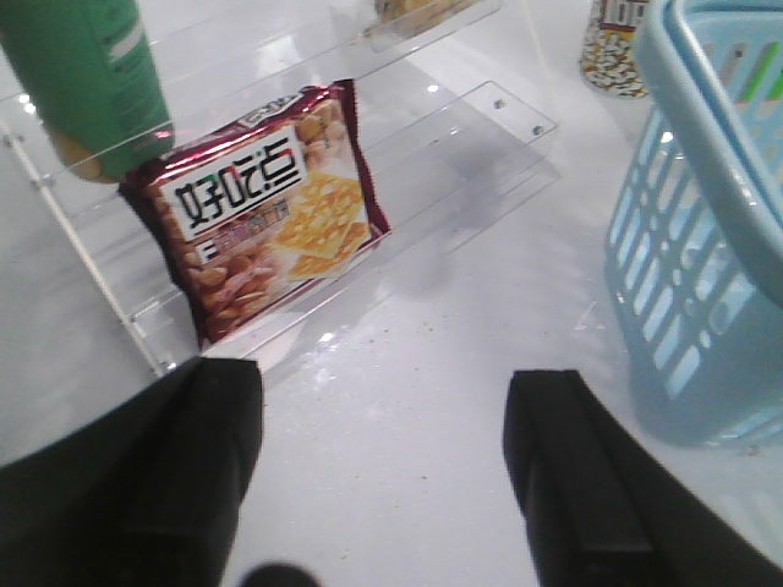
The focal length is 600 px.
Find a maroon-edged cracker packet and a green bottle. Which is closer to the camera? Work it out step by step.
Maroon-edged cracker packet: pixel (259, 208), depth ≈ 34.6 cm
Green bottle: pixel (80, 55), depth ≈ 28.0 cm
Comparison: 28.0 < 34.6
Answer: green bottle
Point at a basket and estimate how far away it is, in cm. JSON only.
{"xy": [694, 243], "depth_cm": 29.9}
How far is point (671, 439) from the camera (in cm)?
36.2
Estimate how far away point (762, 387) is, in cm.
27.8
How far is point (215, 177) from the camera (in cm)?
32.3
